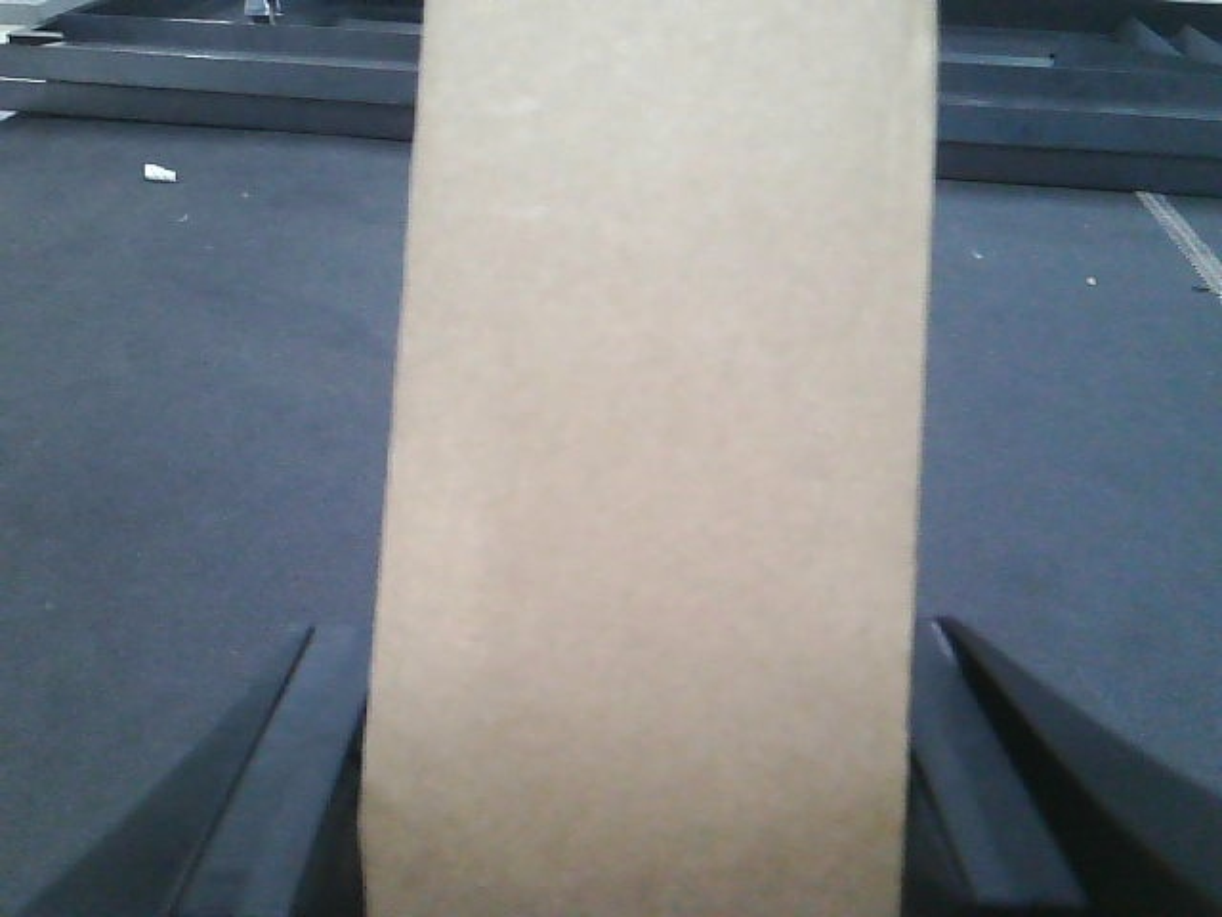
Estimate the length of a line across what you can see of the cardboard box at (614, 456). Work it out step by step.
Physical span ≈ 4.8 cm
Edges: (390, 446), (918, 470)
Span in pixels = √((918 − 390)² + (470 − 446)²) = 529 px
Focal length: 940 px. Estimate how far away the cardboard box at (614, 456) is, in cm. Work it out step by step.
Depth = focal length × physical span / span in pixels = 940 × 4.8 / 529 = 8.5 cm
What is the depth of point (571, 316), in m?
0.085
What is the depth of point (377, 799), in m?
0.085
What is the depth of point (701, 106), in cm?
8.6
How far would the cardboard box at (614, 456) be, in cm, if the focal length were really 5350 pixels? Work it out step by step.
Depth = focal length × physical span / span in pixels = 5350 × 4.8 / 529 = 48.5 cm
